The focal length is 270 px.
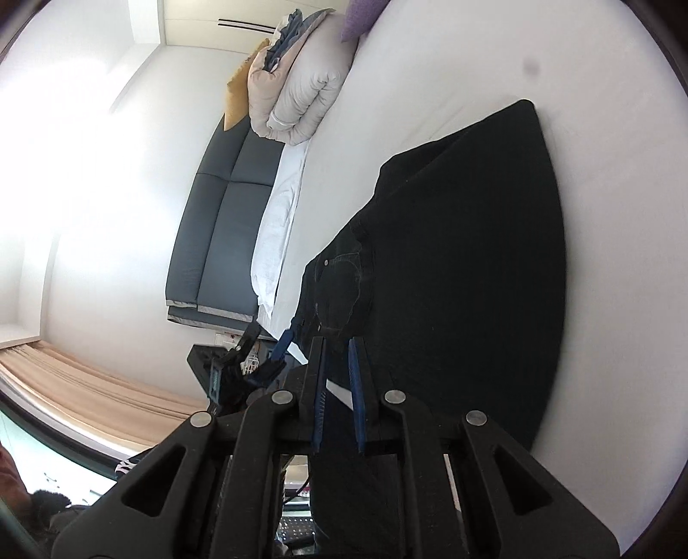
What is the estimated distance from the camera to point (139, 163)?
1.662 metres

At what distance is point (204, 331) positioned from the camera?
186.8 cm

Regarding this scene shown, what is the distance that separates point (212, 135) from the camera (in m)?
1.848

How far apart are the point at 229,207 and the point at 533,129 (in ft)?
6.134

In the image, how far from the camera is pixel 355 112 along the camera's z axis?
64.6 cm

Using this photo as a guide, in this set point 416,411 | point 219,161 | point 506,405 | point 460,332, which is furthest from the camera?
point 219,161

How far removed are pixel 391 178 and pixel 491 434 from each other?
31.3 centimetres

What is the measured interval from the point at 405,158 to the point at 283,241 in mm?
1071

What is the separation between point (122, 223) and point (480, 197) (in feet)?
8.030

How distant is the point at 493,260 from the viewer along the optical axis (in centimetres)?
17.4

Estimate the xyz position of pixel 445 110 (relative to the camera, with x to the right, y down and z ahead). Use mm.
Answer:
(139, -219, 273)

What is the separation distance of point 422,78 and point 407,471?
486 millimetres

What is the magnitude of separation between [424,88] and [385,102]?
0.162 m

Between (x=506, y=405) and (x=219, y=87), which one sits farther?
(x=219, y=87)

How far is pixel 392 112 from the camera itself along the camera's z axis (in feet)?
1.413

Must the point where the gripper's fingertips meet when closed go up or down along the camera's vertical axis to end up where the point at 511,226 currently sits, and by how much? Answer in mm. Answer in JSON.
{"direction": "up", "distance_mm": 75}

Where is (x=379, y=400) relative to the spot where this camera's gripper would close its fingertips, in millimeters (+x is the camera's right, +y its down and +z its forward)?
(12, 3, -50)

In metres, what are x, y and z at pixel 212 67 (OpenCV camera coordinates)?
(-1.271, -2.162, 1.826)

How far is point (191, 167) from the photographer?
5.933 feet

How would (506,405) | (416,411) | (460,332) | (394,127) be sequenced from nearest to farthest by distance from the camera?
(416,411) < (506,405) < (460,332) < (394,127)

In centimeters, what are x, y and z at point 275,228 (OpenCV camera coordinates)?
(-32.8, -27.0, 135.9)

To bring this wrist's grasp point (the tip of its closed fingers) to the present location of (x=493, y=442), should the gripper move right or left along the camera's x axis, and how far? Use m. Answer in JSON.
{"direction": "right", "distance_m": 0.043}

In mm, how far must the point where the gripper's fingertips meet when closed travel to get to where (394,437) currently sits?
65

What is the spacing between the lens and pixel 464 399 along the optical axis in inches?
6.84

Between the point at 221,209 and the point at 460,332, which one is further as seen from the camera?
the point at 221,209

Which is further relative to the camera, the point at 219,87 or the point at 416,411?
the point at 219,87

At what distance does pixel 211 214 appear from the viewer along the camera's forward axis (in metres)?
1.696
